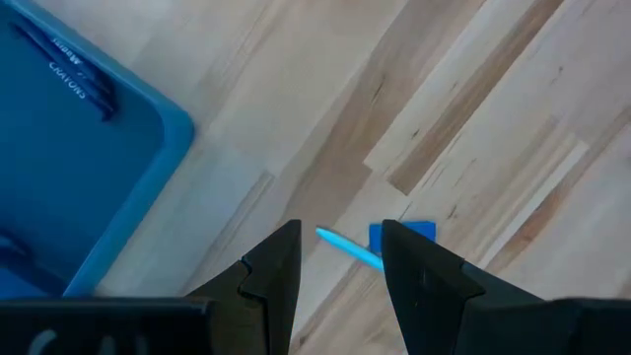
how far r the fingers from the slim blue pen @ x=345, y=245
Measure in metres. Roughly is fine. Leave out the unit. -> 0.15
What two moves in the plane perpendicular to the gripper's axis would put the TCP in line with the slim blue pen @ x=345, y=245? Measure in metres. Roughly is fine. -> right by 0.01, down by 0.08
